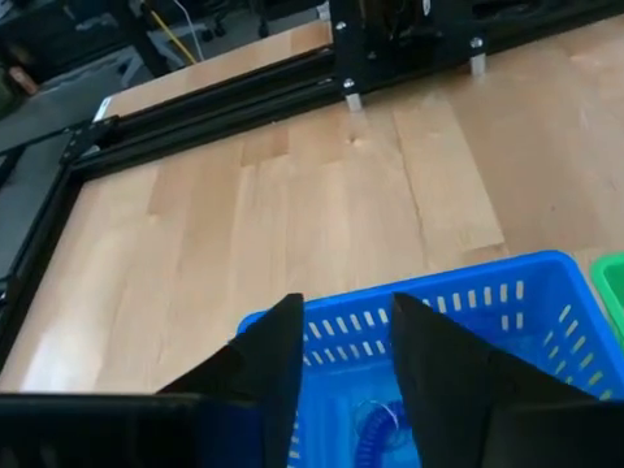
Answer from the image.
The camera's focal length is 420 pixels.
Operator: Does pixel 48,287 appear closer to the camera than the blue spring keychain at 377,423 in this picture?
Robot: Nope
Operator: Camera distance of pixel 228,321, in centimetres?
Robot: 28.2 centimetres
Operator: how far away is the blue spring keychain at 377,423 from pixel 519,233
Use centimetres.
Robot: 13.8 centimetres
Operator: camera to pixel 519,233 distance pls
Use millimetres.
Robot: 250 millimetres
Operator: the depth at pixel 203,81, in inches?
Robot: 19.6 inches
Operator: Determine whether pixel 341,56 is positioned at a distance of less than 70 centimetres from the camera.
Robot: Yep
